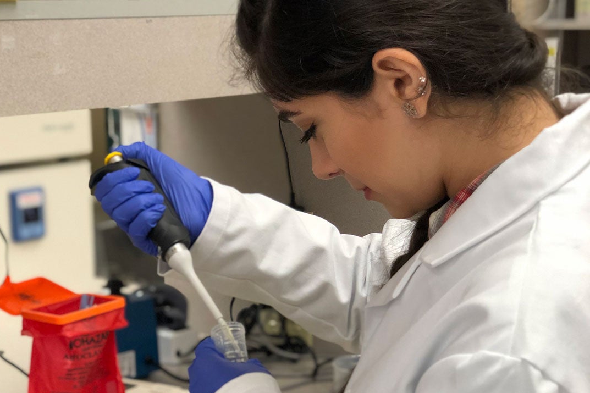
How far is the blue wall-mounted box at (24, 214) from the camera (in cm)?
232.2
